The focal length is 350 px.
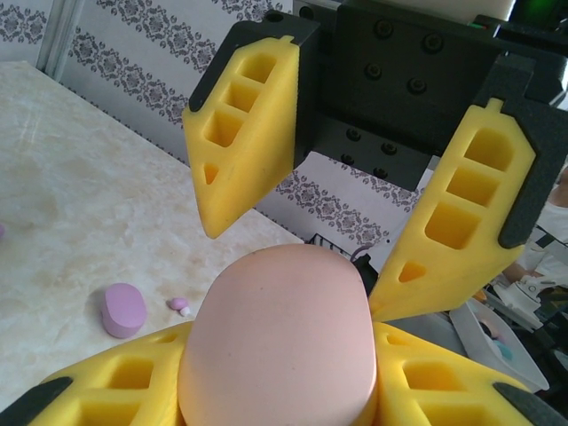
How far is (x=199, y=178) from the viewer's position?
10.3 cm

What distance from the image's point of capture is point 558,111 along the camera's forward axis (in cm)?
8.9

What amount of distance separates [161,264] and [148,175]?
8.96 inches

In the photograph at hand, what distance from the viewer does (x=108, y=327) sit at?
355 mm

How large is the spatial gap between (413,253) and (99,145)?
669 millimetres

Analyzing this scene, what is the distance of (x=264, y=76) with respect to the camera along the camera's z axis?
11.6 cm

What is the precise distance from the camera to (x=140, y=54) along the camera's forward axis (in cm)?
75.9

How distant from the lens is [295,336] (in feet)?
0.224

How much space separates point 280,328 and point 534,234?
876mm

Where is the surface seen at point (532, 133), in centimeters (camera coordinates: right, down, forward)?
(6.4, -2.1, 8.7)

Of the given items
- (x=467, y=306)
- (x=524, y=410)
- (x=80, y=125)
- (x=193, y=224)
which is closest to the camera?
(x=524, y=410)

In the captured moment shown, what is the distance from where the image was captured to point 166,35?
0.737 metres

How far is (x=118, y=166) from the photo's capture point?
2.007 ft

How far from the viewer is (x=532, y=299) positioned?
1.228 meters

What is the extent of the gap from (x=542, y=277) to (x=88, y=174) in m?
1.475

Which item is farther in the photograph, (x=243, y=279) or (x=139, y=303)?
(x=139, y=303)

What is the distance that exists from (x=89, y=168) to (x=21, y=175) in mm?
105

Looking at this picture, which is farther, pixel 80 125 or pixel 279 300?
pixel 80 125

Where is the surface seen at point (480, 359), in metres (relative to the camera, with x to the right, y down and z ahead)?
(0.429, 0.305, 0.731)

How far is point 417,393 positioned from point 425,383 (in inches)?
0.50

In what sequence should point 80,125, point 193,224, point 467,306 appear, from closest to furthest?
1. point 193,224
2. point 80,125
3. point 467,306

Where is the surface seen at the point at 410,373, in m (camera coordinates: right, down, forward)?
(0.027, 0.032, 0.071)
